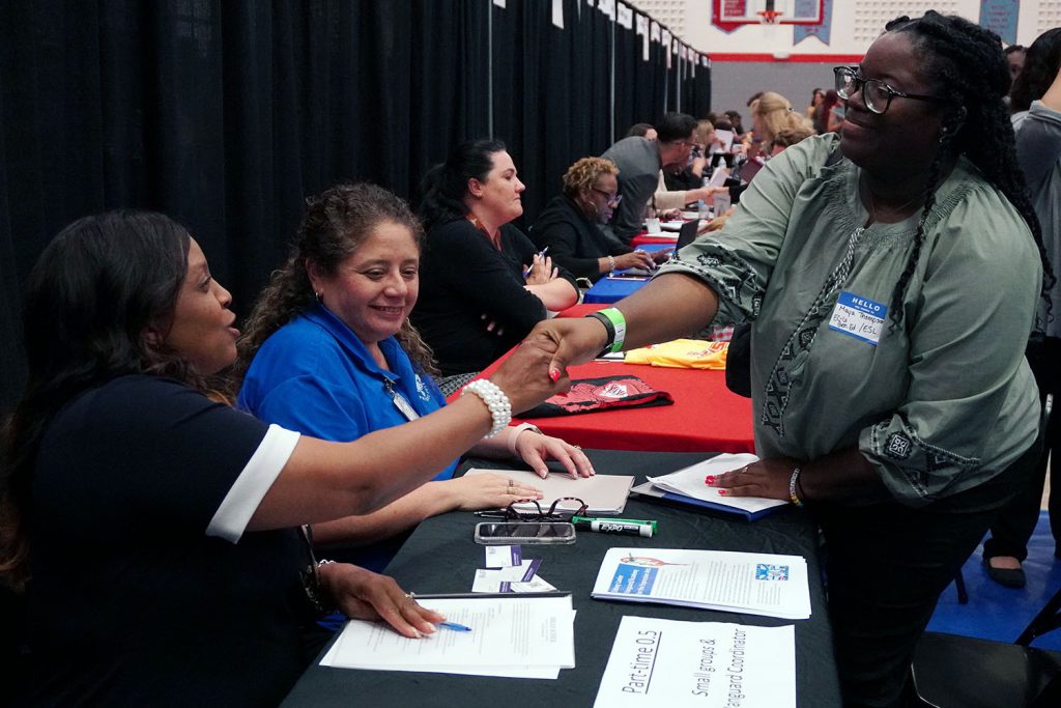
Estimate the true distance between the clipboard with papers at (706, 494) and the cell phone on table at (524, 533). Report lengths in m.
0.29 m
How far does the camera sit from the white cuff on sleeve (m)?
1.71 m
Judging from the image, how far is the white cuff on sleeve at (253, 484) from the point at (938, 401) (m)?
0.89 m
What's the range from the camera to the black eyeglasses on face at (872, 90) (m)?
2.01 m
